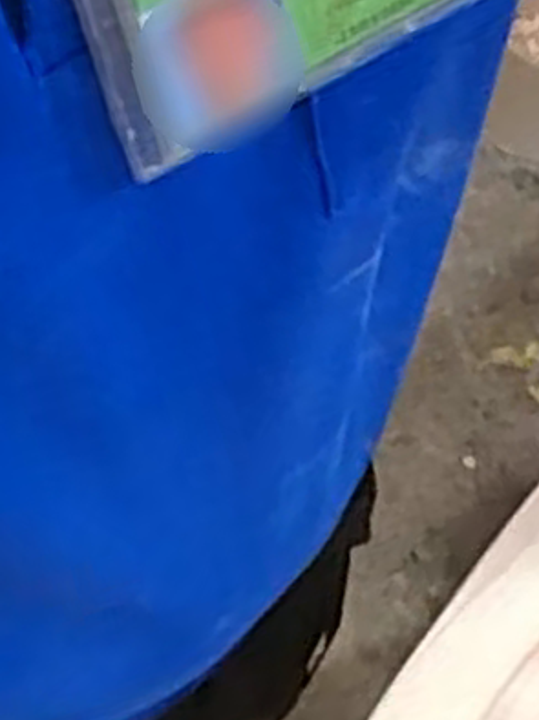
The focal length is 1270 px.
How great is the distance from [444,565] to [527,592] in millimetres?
1057

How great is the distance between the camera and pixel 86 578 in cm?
38.0

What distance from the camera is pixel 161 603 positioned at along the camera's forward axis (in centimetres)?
40.9

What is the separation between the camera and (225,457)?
377 mm

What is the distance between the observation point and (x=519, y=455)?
1.625 m

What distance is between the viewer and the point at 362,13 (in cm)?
27.3

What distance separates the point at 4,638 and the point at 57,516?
5.1 centimetres

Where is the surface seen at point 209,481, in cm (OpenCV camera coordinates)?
(-1.8, 3.6, 38.0)

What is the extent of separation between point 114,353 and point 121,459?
0.042 metres

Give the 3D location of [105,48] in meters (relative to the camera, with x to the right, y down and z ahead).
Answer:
(-0.031, -0.060, 0.243)

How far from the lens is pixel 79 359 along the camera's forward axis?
31.7 cm

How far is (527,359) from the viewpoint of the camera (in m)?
1.711

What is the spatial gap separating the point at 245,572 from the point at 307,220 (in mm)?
157

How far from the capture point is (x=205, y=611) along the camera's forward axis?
0.429 meters

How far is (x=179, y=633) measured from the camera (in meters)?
0.426

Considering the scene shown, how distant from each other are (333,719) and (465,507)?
0.324 metres

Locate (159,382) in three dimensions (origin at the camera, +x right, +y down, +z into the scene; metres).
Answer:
(-0.029, 0.006, 0.339)
